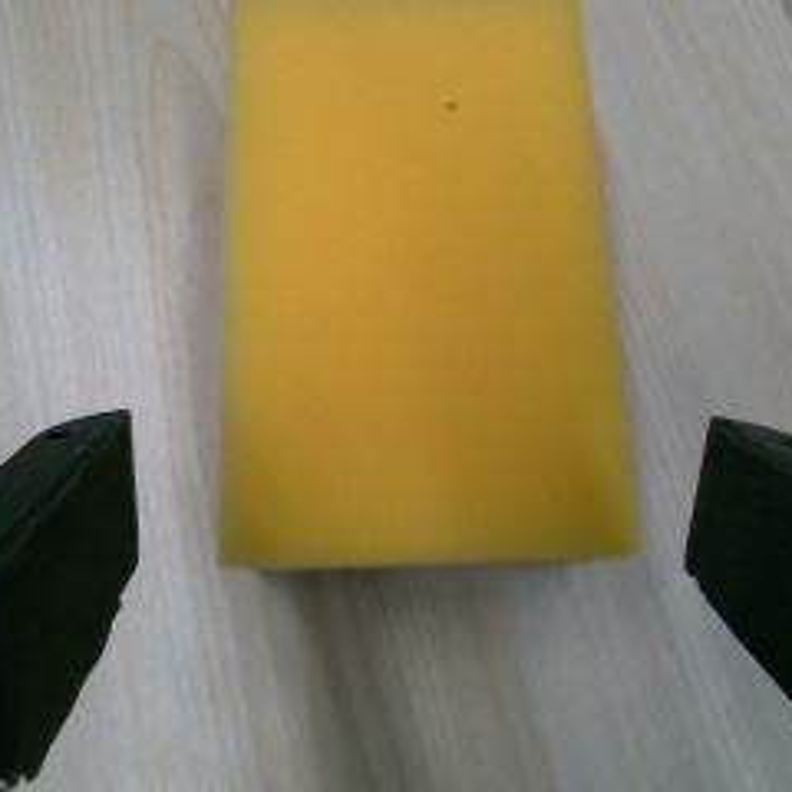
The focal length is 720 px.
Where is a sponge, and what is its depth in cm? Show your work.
Position in the image: (427, 440)
Opposite edges: (226, 283), (608, 283)
Apparent span = 608 − 226 = 382 px
Real span ≈ 6.8 cm
Distance = focal length × real span / apparent span = 720 × 6.8 / 382 = 12.8 cm
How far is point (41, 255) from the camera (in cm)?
16.6
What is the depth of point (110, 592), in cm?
8.7
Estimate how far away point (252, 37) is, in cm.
13.9
